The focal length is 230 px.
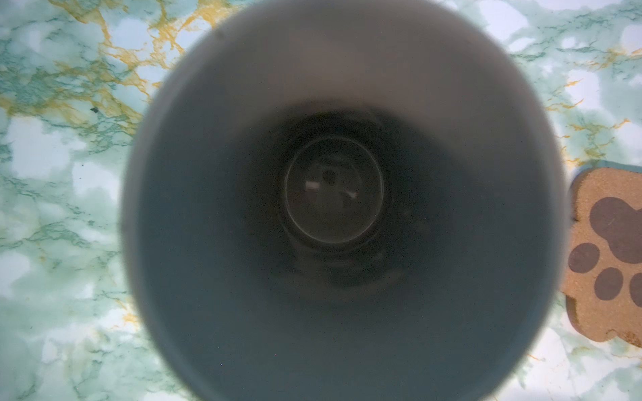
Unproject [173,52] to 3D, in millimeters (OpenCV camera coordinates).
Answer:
(-108, -102, 168)

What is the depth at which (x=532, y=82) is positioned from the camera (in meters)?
0.158

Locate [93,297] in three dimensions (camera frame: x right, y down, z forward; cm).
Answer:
(-16.1, 6.4, 17.8)

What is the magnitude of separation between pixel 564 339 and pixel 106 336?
1.107 feet

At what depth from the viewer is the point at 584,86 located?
0.157m

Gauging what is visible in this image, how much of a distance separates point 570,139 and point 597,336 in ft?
0.461

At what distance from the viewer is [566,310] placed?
165 millimetres

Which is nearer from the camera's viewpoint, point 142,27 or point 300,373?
point 300,373

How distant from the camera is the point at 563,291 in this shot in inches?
6.26

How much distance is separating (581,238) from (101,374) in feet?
1.176

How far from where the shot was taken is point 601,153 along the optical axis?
159 mm

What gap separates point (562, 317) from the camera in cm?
16.6

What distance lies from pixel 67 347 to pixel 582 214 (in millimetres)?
382

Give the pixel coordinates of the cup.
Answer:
(334, 193)

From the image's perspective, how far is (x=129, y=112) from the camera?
0.171 metres

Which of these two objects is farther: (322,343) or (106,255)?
(106,255)

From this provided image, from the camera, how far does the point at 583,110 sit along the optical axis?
0.158 m
